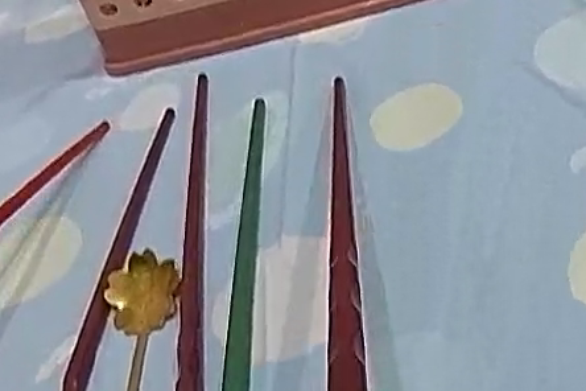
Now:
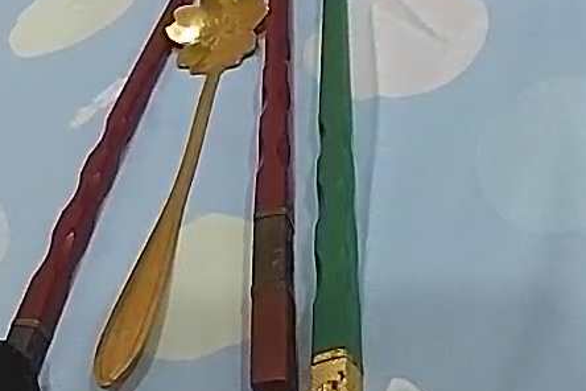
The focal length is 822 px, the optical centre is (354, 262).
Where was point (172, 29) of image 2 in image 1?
[108, 293]
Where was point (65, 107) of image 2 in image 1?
[29, 360]
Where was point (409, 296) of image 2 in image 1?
out of view
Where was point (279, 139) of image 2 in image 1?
out of view
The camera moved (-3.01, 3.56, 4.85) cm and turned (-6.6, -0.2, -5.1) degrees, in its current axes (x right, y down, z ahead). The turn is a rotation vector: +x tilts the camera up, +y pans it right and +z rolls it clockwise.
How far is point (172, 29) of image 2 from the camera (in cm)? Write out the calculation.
In image 1: (108, 293)
Lens distortion: too large to triangulate
Estimated depth ≈ 21.2 cm
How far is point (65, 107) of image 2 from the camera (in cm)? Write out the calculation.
In image 1: (29, 360)
Lens distortion: too large to triangulate
Estimated depth ≈ 21.1 cm
